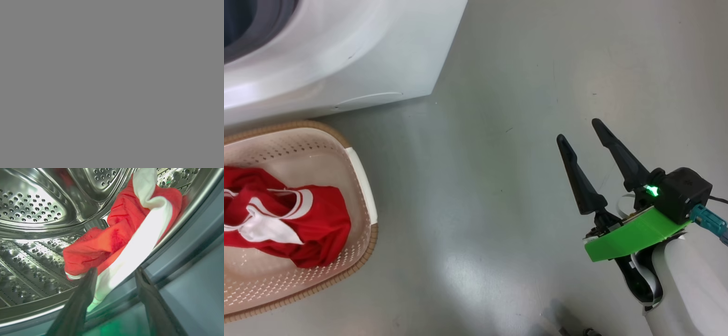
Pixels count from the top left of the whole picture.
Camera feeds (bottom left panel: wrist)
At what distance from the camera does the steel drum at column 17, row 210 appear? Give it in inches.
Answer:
Maybe 11.5 inches.
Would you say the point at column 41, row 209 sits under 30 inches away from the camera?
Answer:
Yes.
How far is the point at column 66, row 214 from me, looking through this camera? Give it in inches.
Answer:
I'd estimate 13.0 inches.
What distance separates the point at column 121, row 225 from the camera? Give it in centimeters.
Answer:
The camera is 10.9 centimeters from the point at column 121, row 225.
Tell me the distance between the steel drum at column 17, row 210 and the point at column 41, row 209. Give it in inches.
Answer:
Around 2.2 inches.
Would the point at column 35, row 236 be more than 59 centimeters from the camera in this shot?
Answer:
No.
